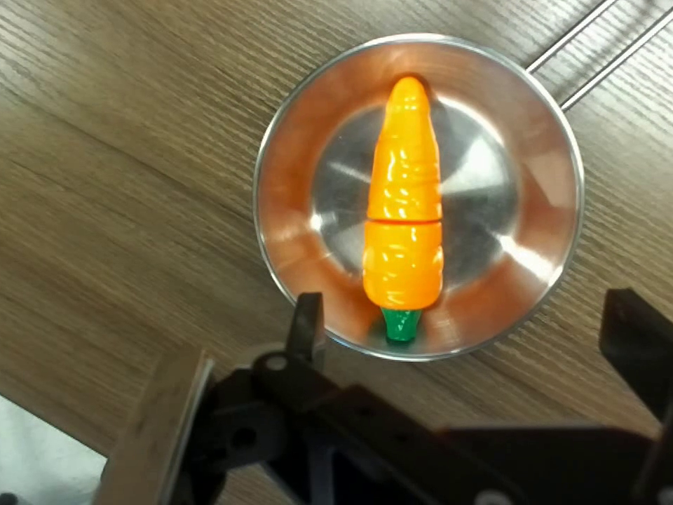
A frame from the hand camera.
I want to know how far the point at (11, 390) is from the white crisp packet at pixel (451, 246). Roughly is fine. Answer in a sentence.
This image doesn't seem to have a white crisp packet in it.
the depth at the silver pan at pixel (484, 172)? Roughly is fine. Answer in a sentence.
I'd say 9 inches.
How far off is the orange carrot from whoever took this picture? Roughly is fine. Answer in a sentence.
The camera is 8 inches from the orange carrot.
Say the depth of the point at (431, 466). Roughly is fine. Tell me briefly.
Depth: 3 inches.
